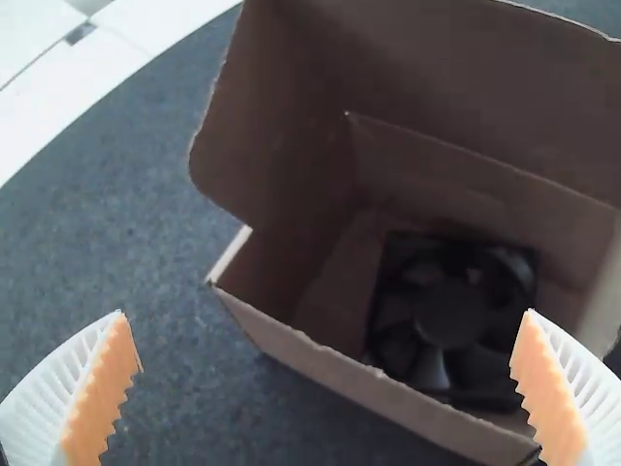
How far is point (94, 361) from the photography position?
0.11 m

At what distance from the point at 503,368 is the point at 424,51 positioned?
0.17 meters

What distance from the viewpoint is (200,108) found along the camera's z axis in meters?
0.46

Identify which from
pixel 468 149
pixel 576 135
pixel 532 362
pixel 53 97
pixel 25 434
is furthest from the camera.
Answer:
pixel 53 97

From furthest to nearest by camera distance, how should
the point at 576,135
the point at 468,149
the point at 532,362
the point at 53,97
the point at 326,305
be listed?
the point at 53,97
the point at 326,305
the point at 468,149
the point at 576,135
the point at 532,362

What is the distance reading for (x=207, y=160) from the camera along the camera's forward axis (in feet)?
0.71

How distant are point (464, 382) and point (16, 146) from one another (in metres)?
0.53

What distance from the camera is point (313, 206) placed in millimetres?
307

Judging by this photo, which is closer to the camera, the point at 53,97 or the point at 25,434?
the point at 25,434

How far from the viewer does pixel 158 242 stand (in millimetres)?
388

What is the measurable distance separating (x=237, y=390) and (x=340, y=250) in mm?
113

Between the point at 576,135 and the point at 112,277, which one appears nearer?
the point at 576,135

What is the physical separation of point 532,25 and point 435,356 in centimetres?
18.2

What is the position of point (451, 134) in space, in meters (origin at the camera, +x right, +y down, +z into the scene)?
(0.067, -0.055, 0.258)

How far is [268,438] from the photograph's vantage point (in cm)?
29.3

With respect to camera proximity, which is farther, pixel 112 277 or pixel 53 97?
pixel 53 97

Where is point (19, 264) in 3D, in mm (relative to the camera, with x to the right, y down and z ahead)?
(-265, 18, 406)

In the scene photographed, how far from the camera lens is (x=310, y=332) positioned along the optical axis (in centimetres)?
32.4

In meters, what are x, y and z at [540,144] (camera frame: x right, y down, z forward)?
(0.104, -0.047, 0.225)

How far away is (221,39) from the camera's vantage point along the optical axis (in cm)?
52.3

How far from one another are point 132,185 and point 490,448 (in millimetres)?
346

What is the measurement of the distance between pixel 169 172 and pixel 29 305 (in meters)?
0.17

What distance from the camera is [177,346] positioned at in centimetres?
33.7
